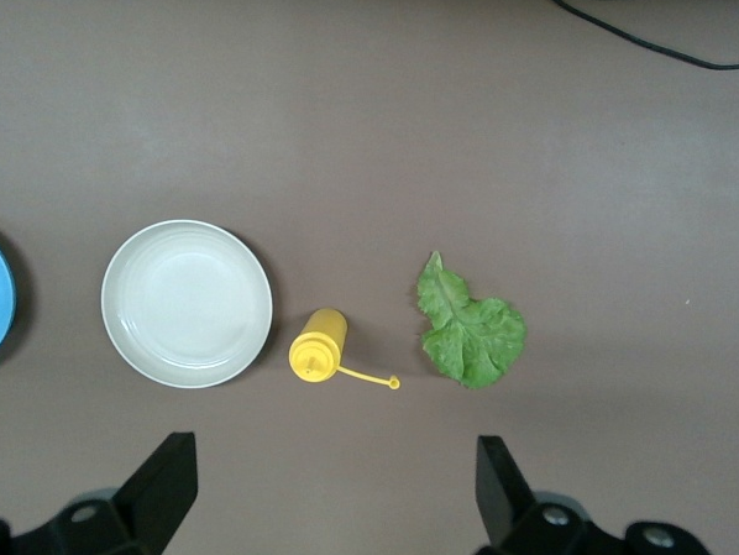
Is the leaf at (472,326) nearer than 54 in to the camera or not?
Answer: Yes.
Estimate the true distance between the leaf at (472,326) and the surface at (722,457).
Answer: ~14.7 in.
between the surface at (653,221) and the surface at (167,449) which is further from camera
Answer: The surface at (653,221).
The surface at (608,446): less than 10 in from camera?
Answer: No.
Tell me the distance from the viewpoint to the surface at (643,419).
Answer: ~23.5 in.
